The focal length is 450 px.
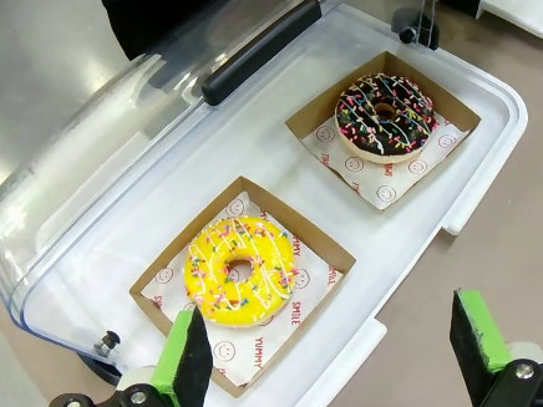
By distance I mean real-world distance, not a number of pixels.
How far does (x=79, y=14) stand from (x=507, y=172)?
2.414 metres

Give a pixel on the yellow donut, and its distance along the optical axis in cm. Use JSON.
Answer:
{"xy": [240, 269], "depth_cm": 36.6}

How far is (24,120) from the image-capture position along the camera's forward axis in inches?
73.92

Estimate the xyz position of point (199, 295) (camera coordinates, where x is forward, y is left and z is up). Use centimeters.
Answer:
(35.6, 5.8, -7.4)

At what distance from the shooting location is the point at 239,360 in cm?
35.0

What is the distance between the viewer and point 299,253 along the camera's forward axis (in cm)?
38.1

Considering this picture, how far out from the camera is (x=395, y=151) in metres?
0.392

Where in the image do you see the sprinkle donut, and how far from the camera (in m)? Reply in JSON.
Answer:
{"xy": [384, 112], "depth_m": 0.408}

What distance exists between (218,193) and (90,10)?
2.232 metres

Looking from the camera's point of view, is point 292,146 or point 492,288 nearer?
point 492,288

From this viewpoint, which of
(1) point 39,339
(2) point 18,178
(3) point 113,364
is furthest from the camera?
(1) point 39,339

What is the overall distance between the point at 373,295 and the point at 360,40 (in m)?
0.298

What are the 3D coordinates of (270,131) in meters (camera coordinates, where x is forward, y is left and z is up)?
(0.456, 0.001, 0.073)

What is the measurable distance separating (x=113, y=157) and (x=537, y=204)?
14.48 inches

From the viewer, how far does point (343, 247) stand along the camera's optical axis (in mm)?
362

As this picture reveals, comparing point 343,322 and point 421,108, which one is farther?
point 421,108

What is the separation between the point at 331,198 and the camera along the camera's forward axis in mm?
409

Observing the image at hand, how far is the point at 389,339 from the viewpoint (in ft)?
1.148

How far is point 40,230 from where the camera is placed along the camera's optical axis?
0.237 metres
